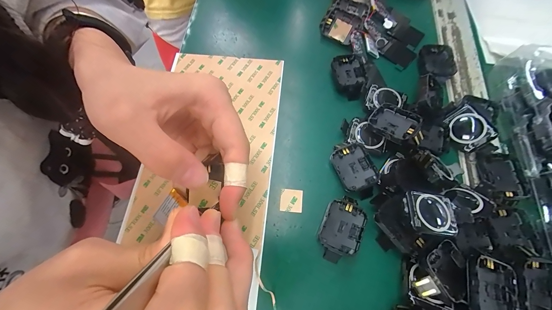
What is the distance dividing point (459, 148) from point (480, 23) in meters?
0.197

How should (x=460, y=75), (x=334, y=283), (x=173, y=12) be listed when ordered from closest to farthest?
(x=334, y=283), (x=460, y=75), (x=173, y=12)

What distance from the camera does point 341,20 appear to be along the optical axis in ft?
0.916

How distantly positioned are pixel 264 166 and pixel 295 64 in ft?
1.151

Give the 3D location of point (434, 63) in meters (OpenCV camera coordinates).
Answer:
(0.171, -0.099, 0.262)

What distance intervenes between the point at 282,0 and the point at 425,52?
0.902ft

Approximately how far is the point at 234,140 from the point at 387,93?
188 mm

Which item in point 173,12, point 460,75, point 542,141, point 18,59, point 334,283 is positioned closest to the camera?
point 18,59

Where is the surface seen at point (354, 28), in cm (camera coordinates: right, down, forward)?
(8.8, -14.3, 27.3)

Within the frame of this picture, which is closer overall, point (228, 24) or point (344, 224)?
point (344, 224)

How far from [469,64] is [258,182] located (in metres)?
0.265

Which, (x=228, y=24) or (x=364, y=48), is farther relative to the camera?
(x=228, y=24)

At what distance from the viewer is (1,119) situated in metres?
0.164

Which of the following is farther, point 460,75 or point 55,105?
point 460,75

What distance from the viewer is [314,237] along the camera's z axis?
20.8cm

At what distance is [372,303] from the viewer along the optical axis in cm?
18.7

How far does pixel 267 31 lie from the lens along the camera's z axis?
0.505 m

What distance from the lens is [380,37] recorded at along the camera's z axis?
0.271m

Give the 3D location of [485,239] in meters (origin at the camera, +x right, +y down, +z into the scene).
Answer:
(0.169, 0.068, 0.196)

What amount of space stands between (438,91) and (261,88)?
0.184m

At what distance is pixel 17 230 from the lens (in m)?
0.178

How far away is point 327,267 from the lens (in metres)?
0.200

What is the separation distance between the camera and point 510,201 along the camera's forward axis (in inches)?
7.99
